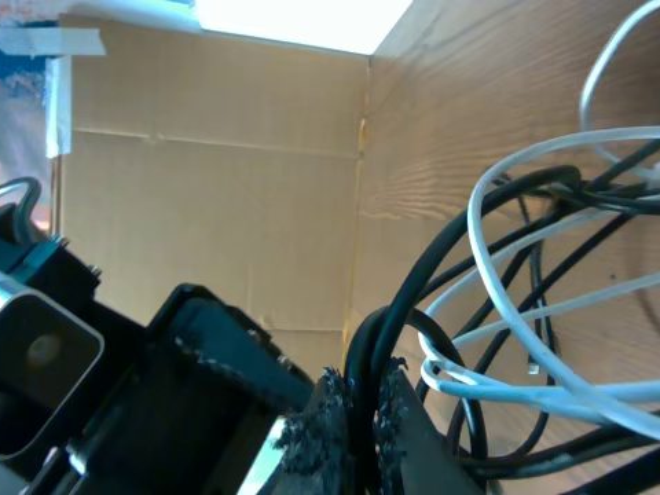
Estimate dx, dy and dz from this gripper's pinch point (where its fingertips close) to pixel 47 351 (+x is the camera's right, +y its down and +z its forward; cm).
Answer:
(-8.8, -0.3, 4.1)

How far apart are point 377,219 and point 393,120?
0.177 metres

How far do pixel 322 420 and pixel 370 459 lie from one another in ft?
0.046

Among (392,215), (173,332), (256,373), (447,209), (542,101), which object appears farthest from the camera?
(392,215)

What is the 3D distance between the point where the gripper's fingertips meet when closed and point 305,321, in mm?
889

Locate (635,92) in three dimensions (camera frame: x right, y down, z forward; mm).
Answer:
(190, -96, 265)

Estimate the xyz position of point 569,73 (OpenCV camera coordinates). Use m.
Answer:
(0.181, -0.131, 0.326)

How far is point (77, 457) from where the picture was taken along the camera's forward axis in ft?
0.503

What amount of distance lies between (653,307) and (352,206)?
75.1 centimetres

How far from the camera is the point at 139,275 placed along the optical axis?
35.74 inches

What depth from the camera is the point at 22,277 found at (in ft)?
0.450

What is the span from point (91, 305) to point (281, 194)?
2.617 ft

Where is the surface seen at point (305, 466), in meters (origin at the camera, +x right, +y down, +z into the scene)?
(-0.003, 0.031, 0.063)

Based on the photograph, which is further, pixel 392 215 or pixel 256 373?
pixel 392 215

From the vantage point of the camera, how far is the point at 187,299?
190mm

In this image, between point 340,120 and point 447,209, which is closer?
point 447,209

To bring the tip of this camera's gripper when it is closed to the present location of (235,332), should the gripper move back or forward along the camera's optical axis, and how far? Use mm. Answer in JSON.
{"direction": "forward", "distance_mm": 73}

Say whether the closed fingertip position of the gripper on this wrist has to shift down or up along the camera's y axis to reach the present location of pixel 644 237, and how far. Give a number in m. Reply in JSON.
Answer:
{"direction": "up", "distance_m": 0.040}

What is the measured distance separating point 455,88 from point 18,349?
511 millimetres

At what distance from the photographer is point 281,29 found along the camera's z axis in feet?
2.893

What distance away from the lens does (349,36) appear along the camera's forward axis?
874 millimetres

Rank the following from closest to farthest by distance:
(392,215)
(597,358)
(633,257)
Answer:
(633,257) → (597,358) → (392,215)

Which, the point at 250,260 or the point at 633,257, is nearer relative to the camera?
the point at 633,257

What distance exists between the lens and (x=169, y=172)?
90.4cm

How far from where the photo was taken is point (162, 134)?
896mm

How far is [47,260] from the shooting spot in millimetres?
140

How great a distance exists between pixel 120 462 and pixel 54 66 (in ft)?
3.067
